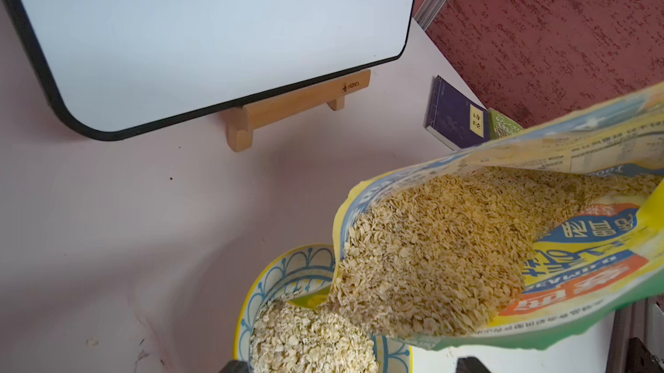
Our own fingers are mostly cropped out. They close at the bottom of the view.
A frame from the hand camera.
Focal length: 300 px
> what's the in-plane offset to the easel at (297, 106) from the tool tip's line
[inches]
Left: 2.1 inches and up: 1.4 inches.
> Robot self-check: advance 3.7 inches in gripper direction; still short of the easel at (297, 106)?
Yes.
